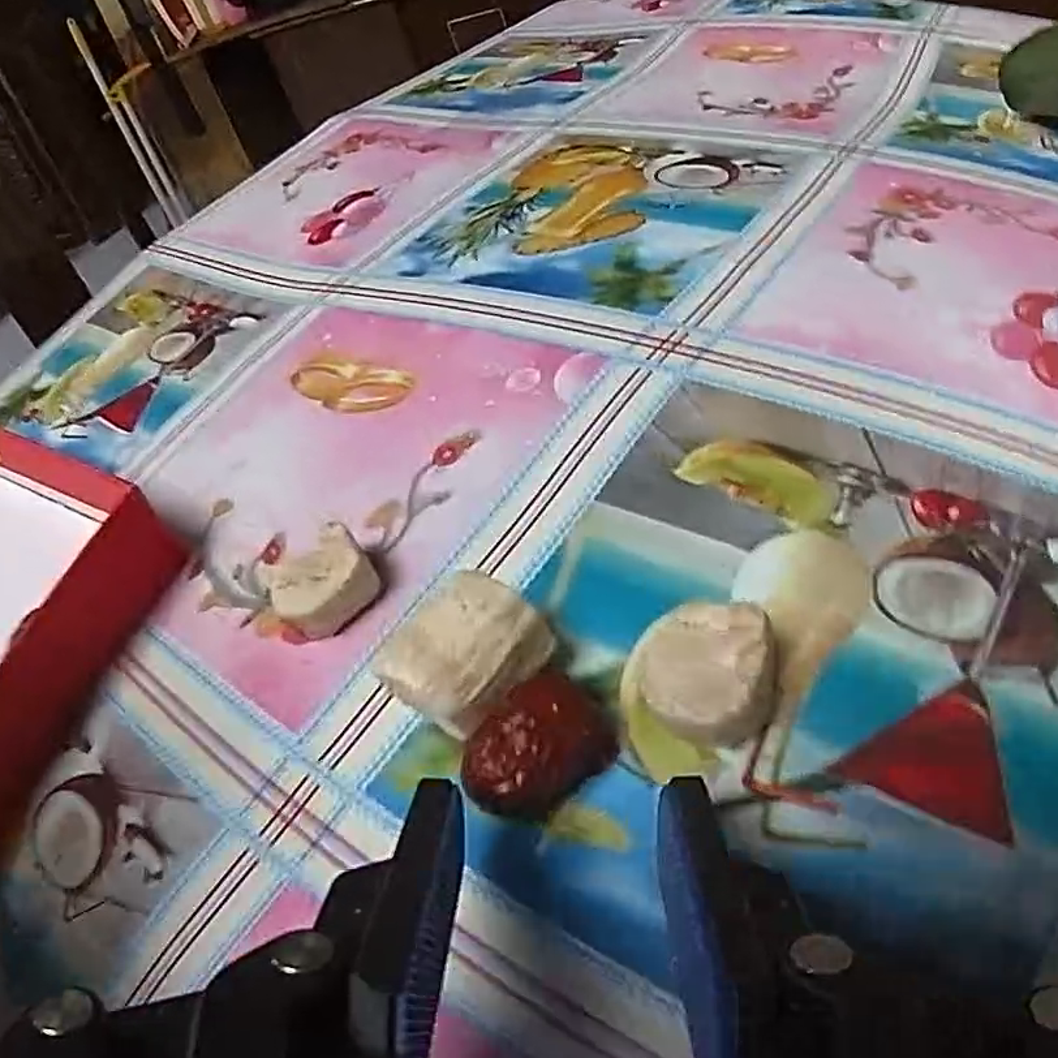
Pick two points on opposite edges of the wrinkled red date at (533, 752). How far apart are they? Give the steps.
Physical size: about 1.9 cm
Opposite edges: (496, 705), (567, 795)
Size in pixels = sqrt((567 - 496)^2 + (795 - 705)^2) = 115 px
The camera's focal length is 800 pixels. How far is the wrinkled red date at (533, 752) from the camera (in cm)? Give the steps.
Depth = focal length * physical size / size in pixels = 800 * 1.9 / 115 = 13.2 cm
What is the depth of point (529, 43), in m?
0.422
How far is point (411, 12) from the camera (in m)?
1.090
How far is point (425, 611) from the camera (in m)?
0.141
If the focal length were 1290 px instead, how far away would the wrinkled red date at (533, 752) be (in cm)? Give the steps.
Depth = focal length * physical size / size in pixels = 1290 * 1.9 / 115 = 21.3 cm
